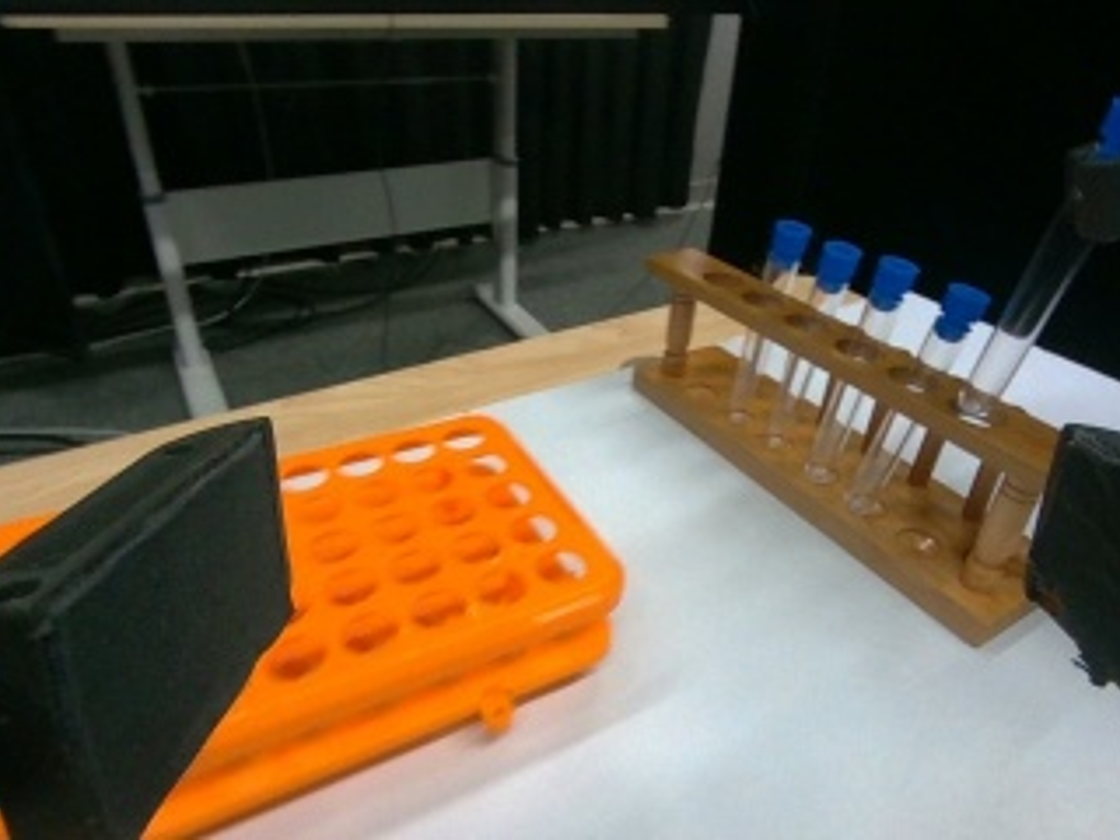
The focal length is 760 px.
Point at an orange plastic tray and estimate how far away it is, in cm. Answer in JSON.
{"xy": [456, 579], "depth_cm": 25.8}
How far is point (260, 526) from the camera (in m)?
0.084
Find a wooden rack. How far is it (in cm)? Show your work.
Pixel: (943, 544)
Opposite edges: (788, 501), (903, 351)
Apparent span = √((903 - 788)² + (501 - 351)²) = 189 px
Physical span ≈ 9.0 cm
Distance = focal length × physical span / apparent span = 760 × 9.0 / 189 = 36.2 cm
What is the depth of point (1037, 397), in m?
0.487
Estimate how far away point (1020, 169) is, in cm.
104.5
